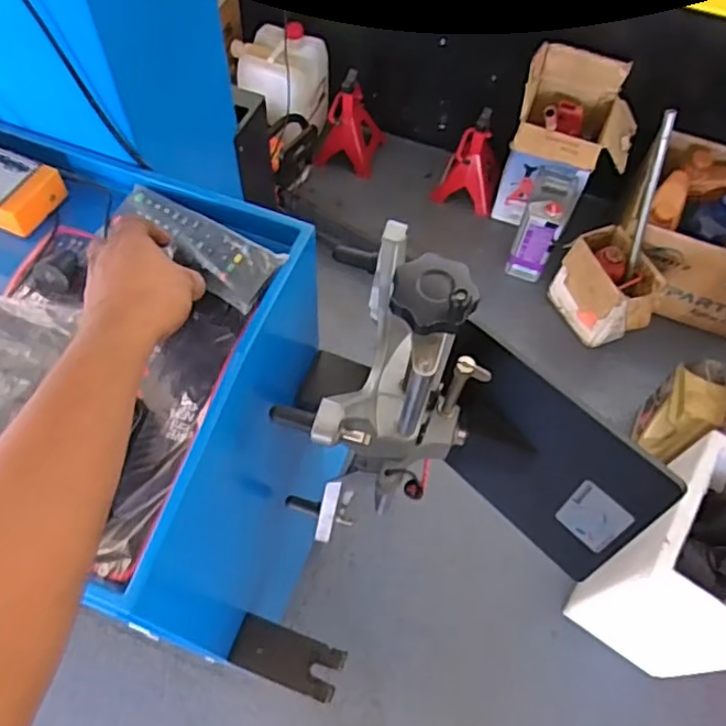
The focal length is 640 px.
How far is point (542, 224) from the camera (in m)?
1.603
